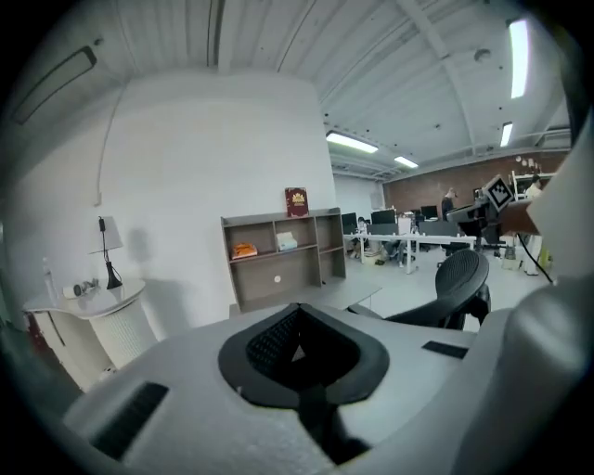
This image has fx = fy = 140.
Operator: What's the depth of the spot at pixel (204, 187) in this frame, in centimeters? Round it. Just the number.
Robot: 82
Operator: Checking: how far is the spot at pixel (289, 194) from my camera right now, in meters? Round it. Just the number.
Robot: 1.00
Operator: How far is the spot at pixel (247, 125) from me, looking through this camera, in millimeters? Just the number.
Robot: 913
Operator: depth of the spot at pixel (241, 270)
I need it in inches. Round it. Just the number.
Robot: 37
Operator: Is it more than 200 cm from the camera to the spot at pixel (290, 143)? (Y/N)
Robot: N
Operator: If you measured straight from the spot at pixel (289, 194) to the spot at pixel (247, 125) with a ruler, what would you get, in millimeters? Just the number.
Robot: 672
